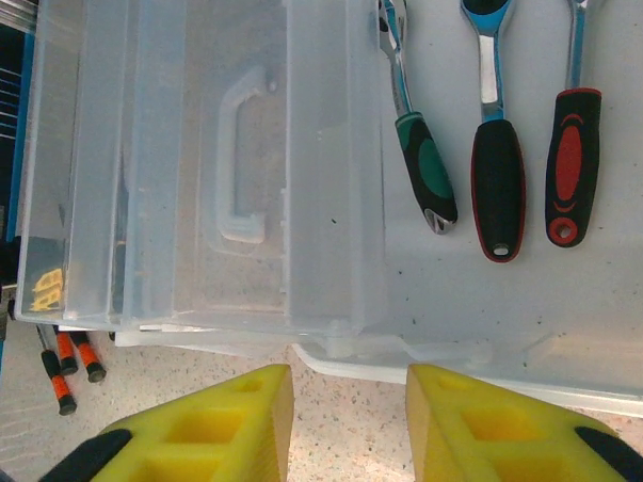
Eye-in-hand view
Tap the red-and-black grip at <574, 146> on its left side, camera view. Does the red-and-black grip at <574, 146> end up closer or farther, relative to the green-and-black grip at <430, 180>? farther
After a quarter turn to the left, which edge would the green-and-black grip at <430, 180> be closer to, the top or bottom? top
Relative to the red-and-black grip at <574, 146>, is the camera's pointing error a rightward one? no
